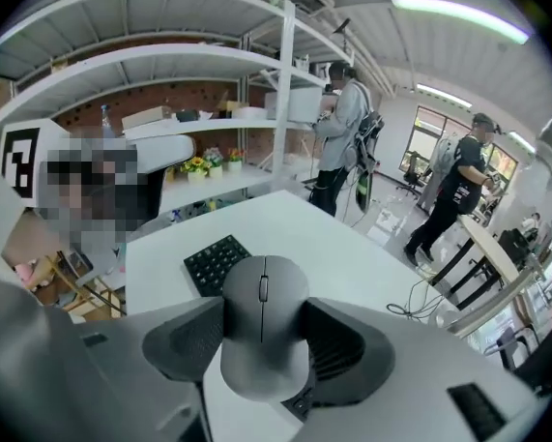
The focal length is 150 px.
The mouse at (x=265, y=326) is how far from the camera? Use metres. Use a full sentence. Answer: Looking through the camera, the mouse at (x=265, y=326) is about 0.089 m away.
